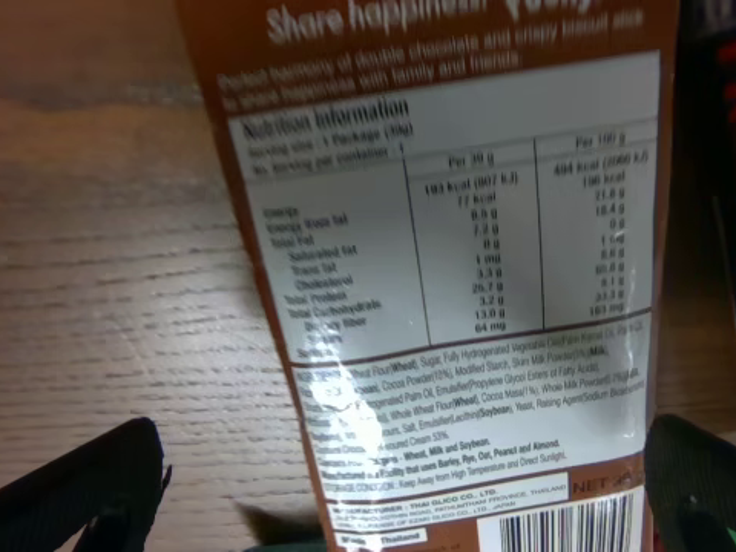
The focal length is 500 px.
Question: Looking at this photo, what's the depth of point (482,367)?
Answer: 91 mm

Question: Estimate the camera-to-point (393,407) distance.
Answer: 95 mm

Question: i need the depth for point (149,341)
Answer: 128 mm

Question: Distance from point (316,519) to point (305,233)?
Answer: 101 mm

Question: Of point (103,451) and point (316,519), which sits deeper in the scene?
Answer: point (316,519)

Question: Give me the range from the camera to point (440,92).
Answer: 74 mm

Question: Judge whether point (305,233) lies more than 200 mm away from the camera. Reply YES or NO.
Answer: NO

